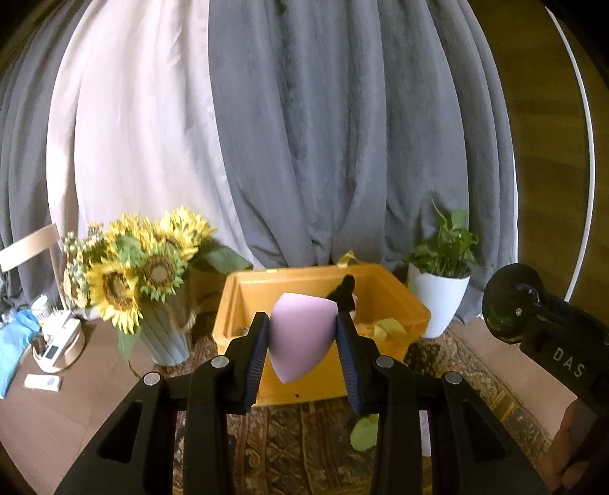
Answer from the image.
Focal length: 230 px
**Tell me: the point at (190, 278) or the orange crate at (320, 284), which is nearer the camera?**
point at (190, 278)

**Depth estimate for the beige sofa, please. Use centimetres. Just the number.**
No beige sofa in this image

**Locate the pink sponge and estimate the distance from the camera (centimetres).**
(301, 337), 11.3 centimeters

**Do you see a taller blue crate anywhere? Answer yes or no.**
No

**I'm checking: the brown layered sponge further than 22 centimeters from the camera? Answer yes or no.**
Not in view

